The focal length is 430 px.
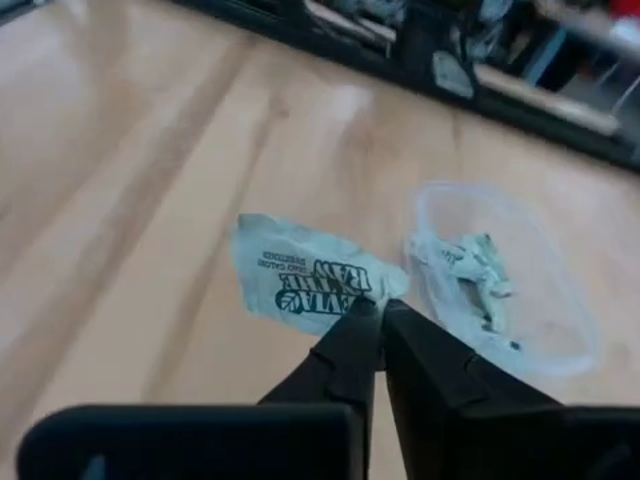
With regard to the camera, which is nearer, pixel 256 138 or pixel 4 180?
pixel 4 180

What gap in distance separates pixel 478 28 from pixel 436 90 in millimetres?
79

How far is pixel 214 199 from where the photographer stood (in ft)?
0.962

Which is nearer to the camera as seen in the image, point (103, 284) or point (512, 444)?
point (512, 444)

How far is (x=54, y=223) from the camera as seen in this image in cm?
24.1

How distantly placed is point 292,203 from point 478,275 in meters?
0.144

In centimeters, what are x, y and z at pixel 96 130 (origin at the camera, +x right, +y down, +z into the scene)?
(-15.5, -7.7, 30.4)

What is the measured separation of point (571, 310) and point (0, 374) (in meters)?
0.367

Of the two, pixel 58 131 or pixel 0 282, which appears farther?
pixel 58 131

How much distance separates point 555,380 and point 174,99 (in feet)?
1.168

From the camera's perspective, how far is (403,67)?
1.669 ft

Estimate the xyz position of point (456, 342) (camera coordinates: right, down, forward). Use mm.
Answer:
(25, 19, 79)

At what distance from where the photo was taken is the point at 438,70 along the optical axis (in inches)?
20.09

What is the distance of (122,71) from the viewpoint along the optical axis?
36.2cm

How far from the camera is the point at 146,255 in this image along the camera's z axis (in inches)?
9.65

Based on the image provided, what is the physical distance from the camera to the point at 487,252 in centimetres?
32.3

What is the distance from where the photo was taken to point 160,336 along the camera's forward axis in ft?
0.707

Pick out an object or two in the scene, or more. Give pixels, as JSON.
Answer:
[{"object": "clear oval bin", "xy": [512, 288]}]
